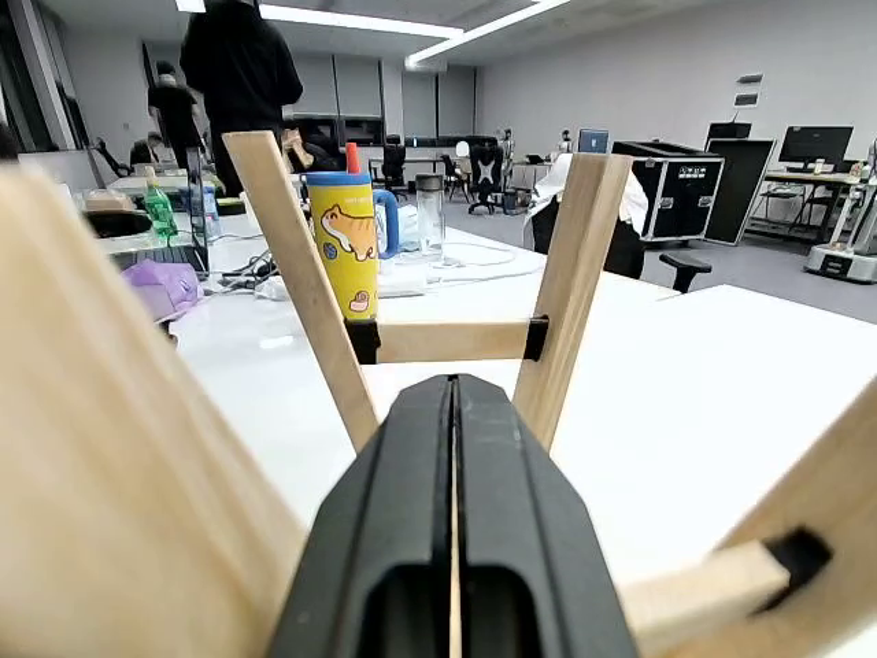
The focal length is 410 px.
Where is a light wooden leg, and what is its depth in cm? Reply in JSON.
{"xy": [598, 177], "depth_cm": 16.7}
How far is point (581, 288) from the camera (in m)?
0.187
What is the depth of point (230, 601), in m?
0.079
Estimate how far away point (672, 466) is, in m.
0.338
